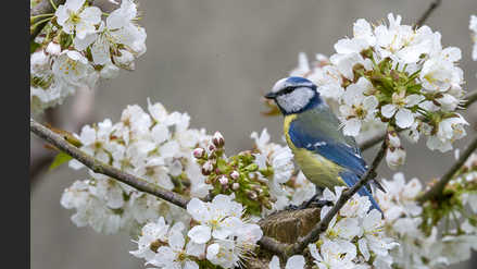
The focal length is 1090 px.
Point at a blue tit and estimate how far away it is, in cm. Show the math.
Pixel: (318, 138)
Opposite edges: (280, 80), (380, 211)
Span in the image = √((380 − 280)² + (211 − 80)²) = 165 px
Physical span ≈ 10.7 cm
Depth = focal length × physical span / span in the image = 1090 × 10.7 / 165 = 70.7 cm
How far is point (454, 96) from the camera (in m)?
0.540
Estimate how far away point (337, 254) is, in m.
0.541
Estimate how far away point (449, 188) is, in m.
0.714
